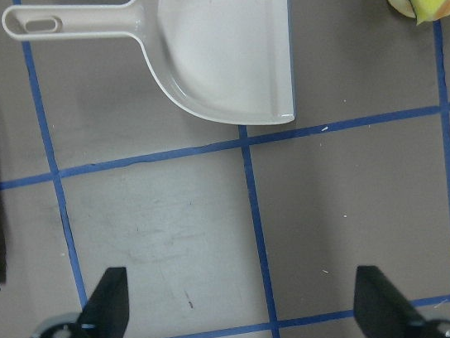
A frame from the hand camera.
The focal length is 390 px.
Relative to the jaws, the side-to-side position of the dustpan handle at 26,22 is 20.1 centimetres left.
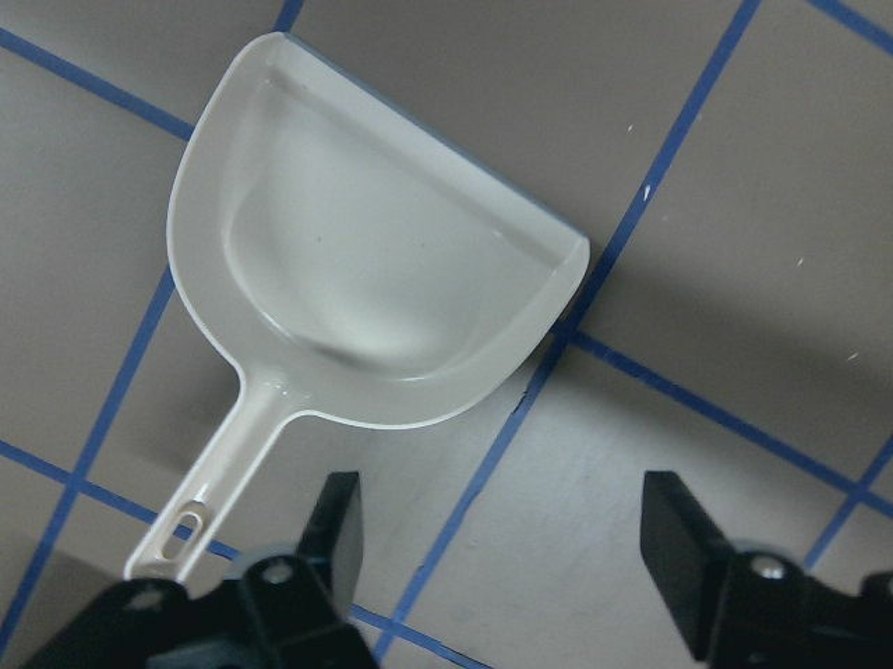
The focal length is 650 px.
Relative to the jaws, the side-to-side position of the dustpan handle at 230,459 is 13.7 centimetres left.
